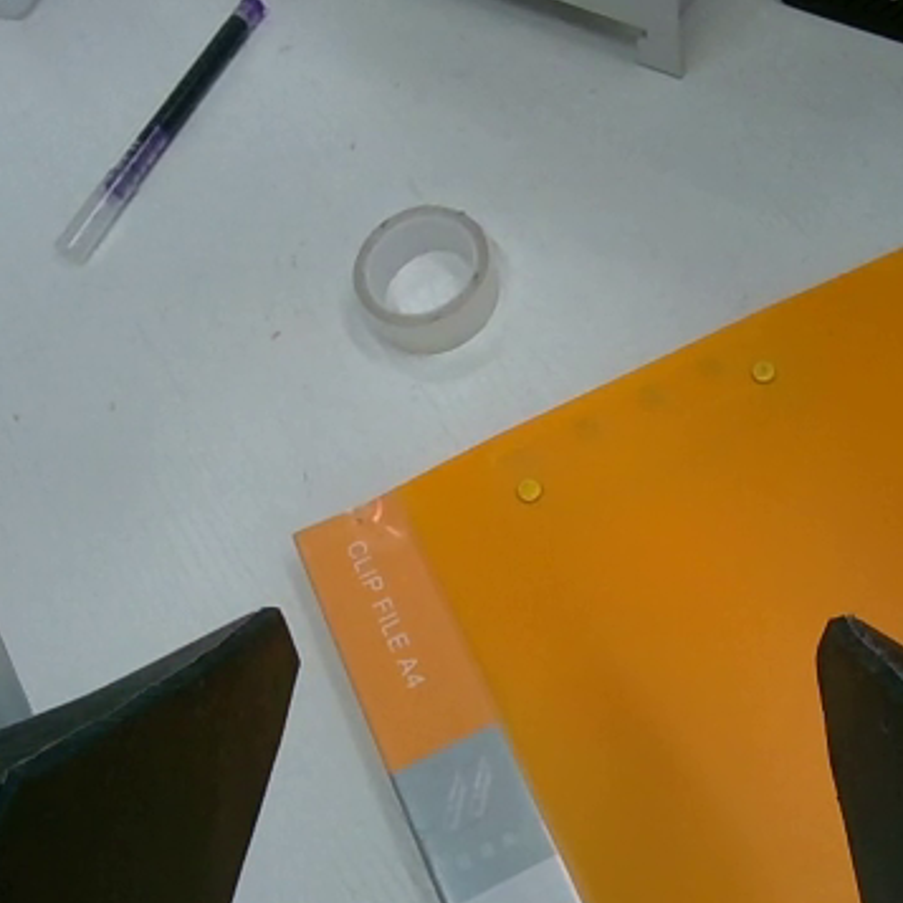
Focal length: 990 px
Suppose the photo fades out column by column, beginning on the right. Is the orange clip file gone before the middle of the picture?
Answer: Yes
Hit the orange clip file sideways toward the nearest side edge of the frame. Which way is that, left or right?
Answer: Right
